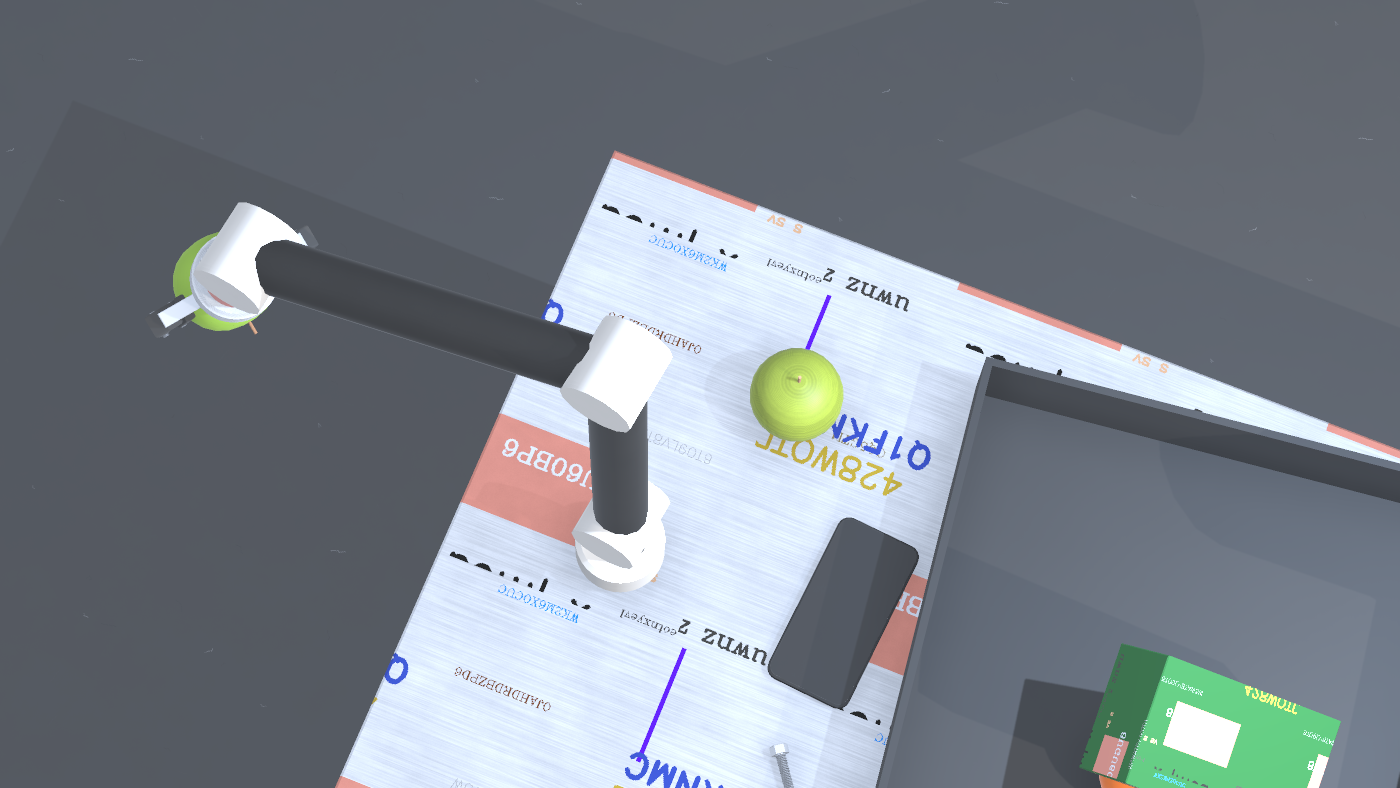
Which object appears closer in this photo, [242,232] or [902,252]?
[242,232]

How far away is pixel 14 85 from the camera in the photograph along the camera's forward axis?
343.1 centimetres

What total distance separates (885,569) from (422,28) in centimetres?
108.7

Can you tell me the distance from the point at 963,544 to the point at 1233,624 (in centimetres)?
21.6

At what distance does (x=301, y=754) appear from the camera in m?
3.227

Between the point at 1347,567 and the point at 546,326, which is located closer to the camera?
the point at 546,326

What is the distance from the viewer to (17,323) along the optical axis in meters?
3.352

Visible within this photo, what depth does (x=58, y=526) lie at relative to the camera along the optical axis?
3289 millimetres

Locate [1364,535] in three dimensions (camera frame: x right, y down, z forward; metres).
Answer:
(0.518, 0.110, 2.630)

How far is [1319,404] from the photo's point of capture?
3.367 meters

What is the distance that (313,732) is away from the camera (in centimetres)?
323.4

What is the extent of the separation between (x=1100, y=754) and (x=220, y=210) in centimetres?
130.0

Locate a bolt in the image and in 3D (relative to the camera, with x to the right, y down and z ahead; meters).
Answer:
(782, 763), at (0.062, 0.280, 2.555)

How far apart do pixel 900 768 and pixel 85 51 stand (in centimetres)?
133.7

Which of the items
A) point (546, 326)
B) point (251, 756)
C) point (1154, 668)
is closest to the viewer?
point (546, 326)

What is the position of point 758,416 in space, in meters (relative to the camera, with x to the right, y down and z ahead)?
(0.045, 0.017, 2.608)

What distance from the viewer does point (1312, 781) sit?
2.478 meters

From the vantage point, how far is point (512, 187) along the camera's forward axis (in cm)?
341.3
